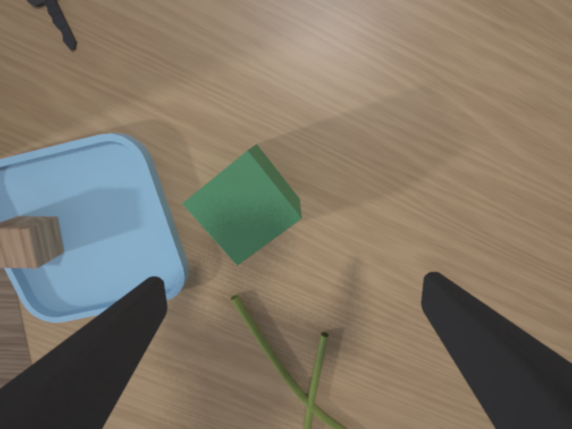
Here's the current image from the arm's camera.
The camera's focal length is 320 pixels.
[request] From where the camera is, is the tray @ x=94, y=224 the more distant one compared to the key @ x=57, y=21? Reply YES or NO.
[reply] YES
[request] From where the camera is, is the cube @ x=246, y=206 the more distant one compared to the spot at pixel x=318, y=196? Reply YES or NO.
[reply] NO
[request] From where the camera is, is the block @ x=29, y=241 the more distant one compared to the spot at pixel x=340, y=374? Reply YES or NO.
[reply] NO
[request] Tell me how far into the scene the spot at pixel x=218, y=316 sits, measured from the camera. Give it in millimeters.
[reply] The camera is 240 millimeters from the spot at pixel x=218, y=316.
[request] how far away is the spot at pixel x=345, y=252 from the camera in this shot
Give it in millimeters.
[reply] The spot at pixel x=345, y=252 sits about 224 millimeters away.
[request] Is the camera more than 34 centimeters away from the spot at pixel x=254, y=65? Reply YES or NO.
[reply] NO
